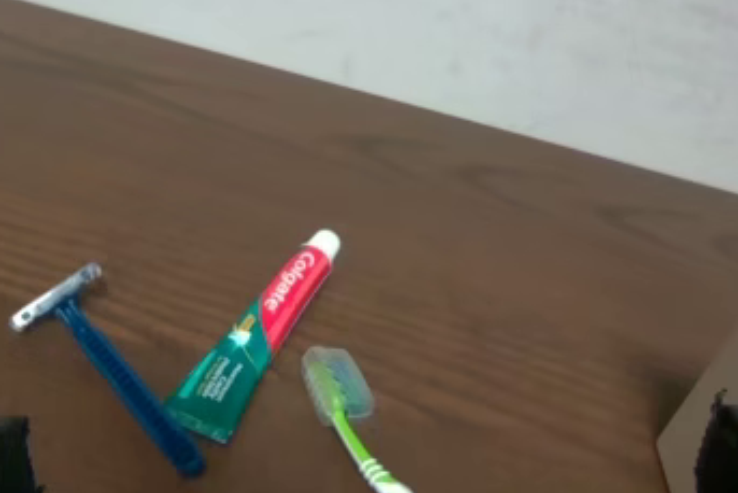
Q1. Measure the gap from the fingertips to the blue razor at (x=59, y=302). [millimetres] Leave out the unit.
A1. 265

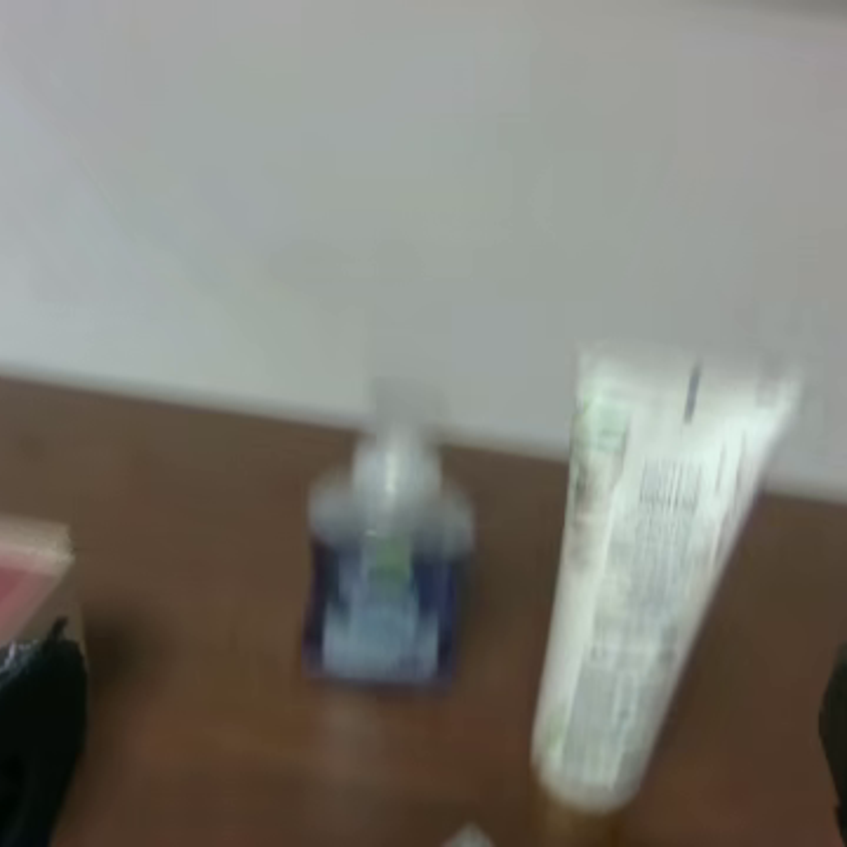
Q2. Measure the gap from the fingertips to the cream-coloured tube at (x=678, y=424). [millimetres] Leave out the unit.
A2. 181

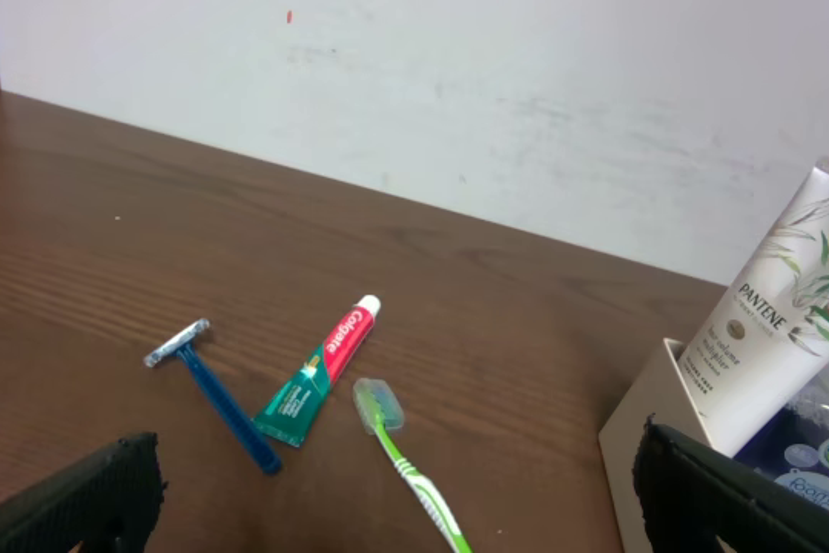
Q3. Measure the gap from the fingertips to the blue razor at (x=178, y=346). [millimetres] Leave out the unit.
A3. 269

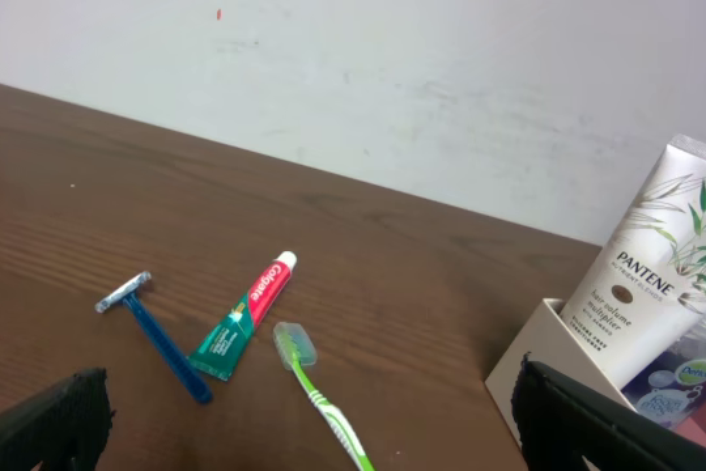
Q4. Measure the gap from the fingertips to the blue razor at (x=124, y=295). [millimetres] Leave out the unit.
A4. 266

